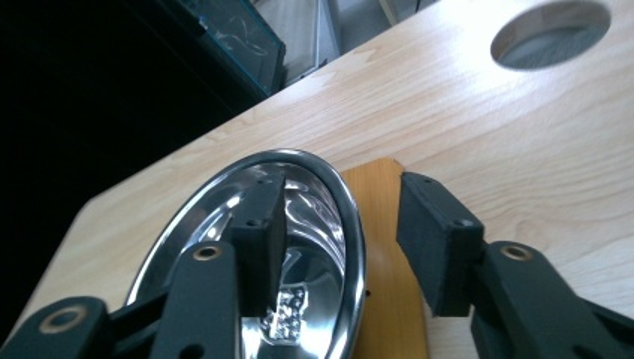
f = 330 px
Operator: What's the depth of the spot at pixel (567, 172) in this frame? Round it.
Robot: roughly 0.12 m
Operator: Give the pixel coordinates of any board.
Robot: (385, 247)
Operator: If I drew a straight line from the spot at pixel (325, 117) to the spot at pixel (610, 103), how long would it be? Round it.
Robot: roughly 0.15 m
